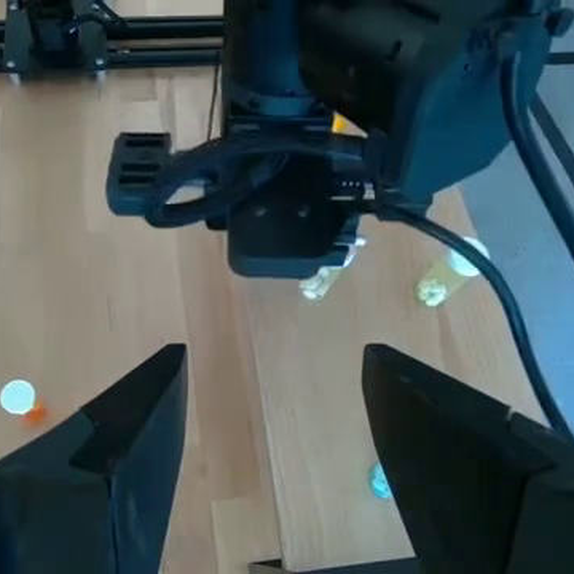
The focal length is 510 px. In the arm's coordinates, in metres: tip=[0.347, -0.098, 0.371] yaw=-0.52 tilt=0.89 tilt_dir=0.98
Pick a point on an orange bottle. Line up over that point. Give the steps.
Orange bottle: at (18, 399)
Where the gripper would land: (190, 524)
Gap right in the image: about -0.144 m
Gap up in the image: about 0.085 m
Image right, in the arm's axes = (cos(yaw), sin(yaw)) = (cos(-0.52), sin(-0.52)) = (0.868, -0.497)
Image up, in the arm's axes = (-sin(yaw), cos(yaw)) = (0.497, 0.868)
Move = gap right * image right + gap up * image up = -0.144 * (0.868, -0.497) + 0.085 * (0.497, 0.868) = (-0.083, 0.145) m
Goal = tip + move = (0.347, -0.098) + (-0.083, 0.145) = (0.264, 0.047) m
Distance to move = sqrt((-0.083)^2 + 0.145^2) = 0.167 m
Lined up before moving (within 0.02 m)? 0.167 >= 0.02, so no
